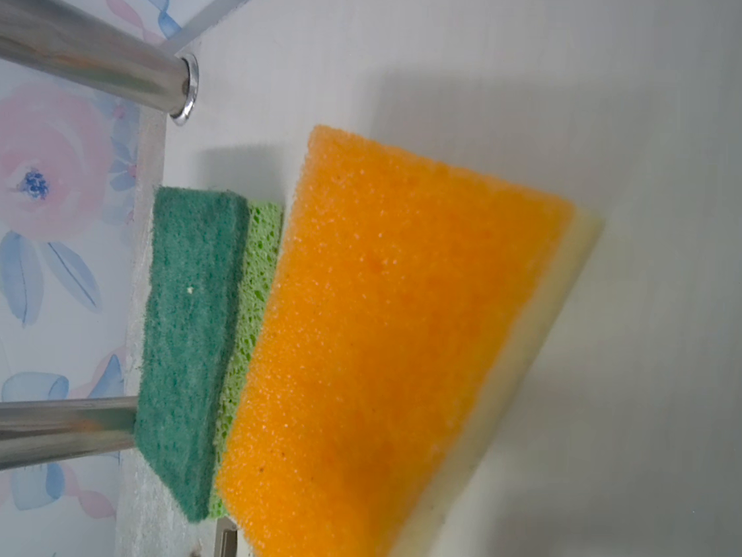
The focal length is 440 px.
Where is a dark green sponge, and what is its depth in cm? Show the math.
Location: (190, 354)
Edge pixels: (174, 498), (222, 192)
Span in the image = sqrt((222 - 174)**2 + (498 - 192)**2) = 310 px
Real span ~ 11.4 cm
Depth = focal length * real span / span in the image = 440 * 11.4 / 310 = 16.2 cm
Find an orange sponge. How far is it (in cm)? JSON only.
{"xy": [383, 368], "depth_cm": 9.7}
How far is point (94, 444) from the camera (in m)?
0.21
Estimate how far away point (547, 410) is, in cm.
9.3
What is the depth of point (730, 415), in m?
0.07
